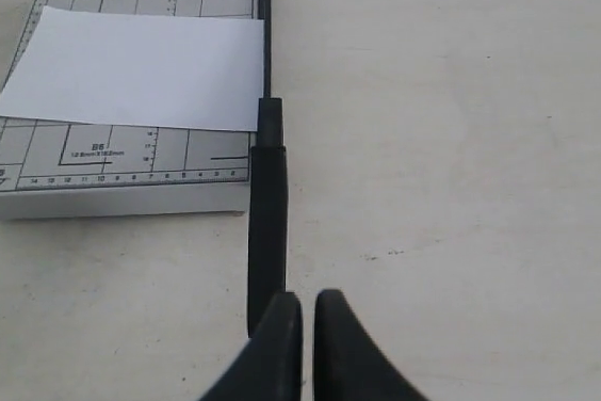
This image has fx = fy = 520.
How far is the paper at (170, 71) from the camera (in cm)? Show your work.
Real size ≈ 17.6 cm
Edges: (19, 62), (263, 77)
Apparent size = √((263 − 19)² + (77 − 62)²) = 244 px
Distance from the camera = focal length × real size / apparent size = 520 × 17.6 / 244 = 37.5 cm
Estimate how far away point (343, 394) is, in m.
0.077
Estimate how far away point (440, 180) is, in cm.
36.4
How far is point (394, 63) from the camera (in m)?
0.425
